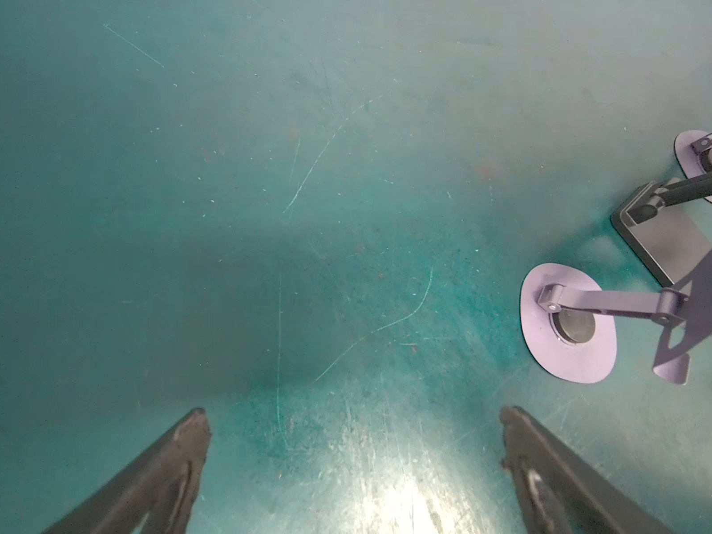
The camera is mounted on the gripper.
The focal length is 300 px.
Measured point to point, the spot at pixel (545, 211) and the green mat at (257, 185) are 9.2 in apart.
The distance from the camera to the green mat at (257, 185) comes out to 8.2 in.
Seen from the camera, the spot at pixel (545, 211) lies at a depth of 10.1 in.
